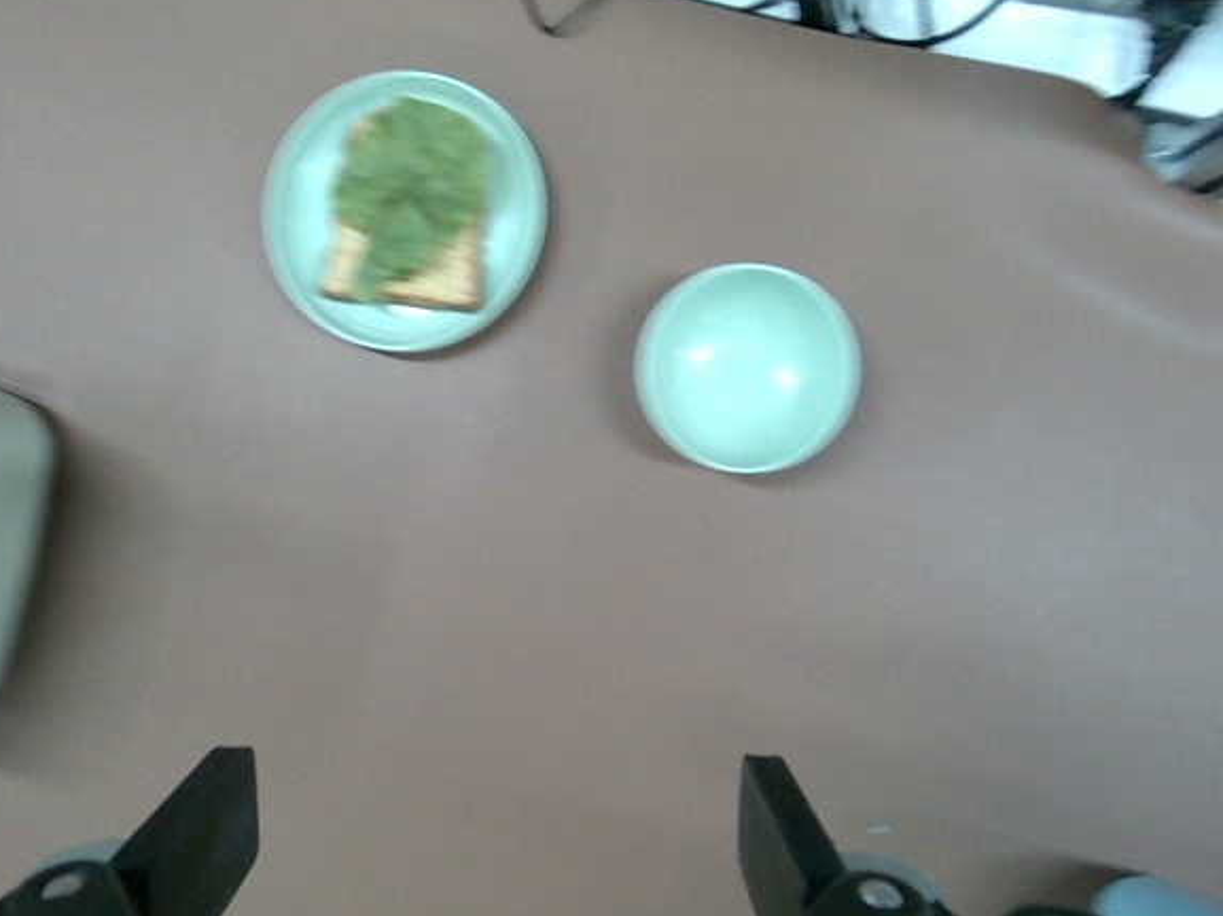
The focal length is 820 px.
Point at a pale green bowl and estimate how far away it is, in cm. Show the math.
Pixel: (749, 353)
Edges: (636, 367), (859, 367)
Apparent span = 859 - 636 = 223 px
Actual span ~ 14.3 cm
Distance = focal length * actual span / apparent span = 820 * 14.3 / 223 = 52.6 cm
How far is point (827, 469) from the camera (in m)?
0.577
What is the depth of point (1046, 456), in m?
0.562
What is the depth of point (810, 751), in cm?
57.8
